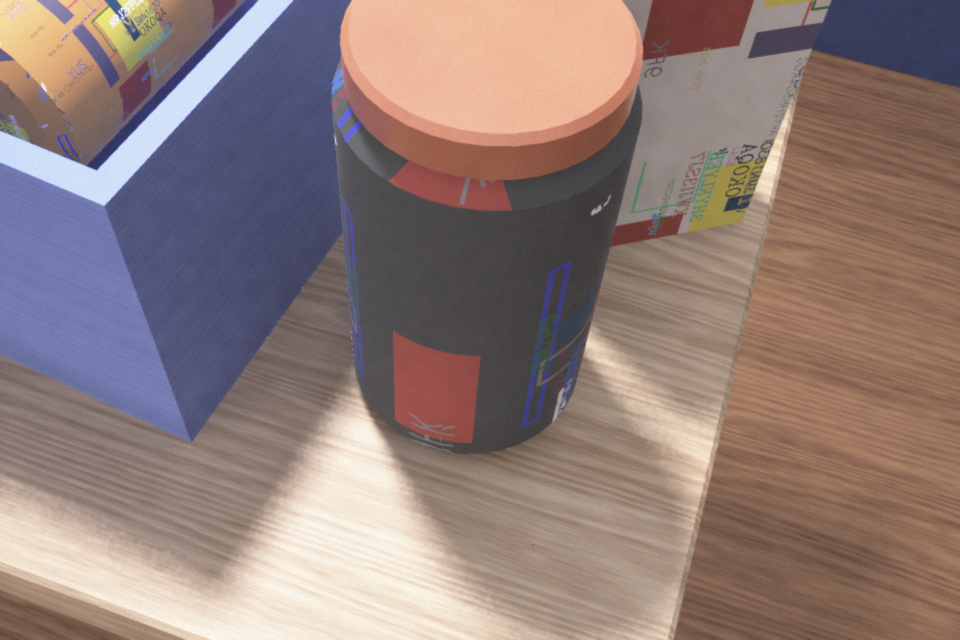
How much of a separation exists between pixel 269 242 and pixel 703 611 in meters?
1.086

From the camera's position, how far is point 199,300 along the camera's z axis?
31.2 cm

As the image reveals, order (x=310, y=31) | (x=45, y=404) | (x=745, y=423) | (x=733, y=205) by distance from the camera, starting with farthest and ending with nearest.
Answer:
(x=745, y=423)
(x=733, y=205)
(x=45, y=404)
(x=310, y=31)

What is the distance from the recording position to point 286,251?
14.11 inches

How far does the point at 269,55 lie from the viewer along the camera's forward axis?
0.295 meters

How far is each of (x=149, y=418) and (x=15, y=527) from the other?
5.3 cm

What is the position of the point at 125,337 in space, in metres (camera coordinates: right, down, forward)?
(-0.104, 0.005, 0.302)

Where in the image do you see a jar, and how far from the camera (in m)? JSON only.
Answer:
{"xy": [480, 204], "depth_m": 0.242}

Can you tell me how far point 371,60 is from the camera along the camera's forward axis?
0.240 meters

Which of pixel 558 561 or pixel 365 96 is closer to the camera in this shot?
pixel 365 96

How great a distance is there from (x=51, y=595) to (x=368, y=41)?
203mm

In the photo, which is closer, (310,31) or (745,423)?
(310,31)

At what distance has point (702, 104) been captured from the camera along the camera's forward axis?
35.0 centimetres

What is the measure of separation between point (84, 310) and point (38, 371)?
7.2cm

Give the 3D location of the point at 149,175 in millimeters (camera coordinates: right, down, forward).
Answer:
(-84, -37, 261)

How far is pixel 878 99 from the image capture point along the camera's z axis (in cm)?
186.0

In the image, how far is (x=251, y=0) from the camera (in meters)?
0.474

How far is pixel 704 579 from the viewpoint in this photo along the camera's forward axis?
1.317 metres
